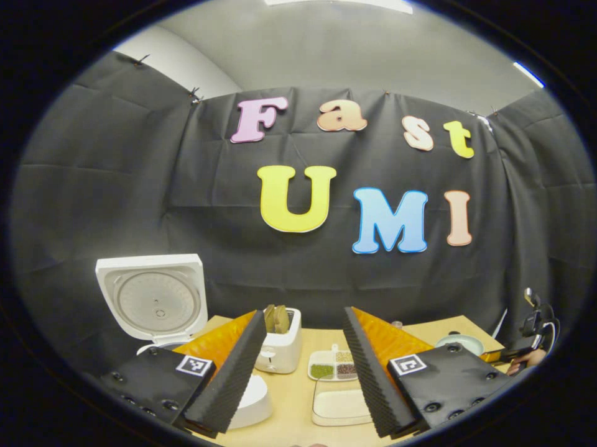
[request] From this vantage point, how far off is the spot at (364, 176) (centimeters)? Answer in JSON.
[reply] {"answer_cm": 87.4}
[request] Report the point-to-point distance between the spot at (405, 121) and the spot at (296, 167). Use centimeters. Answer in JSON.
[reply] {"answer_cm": 70.0}
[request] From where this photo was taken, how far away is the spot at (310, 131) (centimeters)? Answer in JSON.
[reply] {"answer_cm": 91.5}
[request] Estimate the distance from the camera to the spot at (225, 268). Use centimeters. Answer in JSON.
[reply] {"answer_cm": 91.6}
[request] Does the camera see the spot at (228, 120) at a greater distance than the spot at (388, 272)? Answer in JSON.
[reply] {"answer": true}
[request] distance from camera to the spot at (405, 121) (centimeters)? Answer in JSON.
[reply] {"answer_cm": 85.6}
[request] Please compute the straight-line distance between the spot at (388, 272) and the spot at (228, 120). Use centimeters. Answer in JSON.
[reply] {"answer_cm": 126.2}
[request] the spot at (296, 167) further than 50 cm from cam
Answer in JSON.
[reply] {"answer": true}
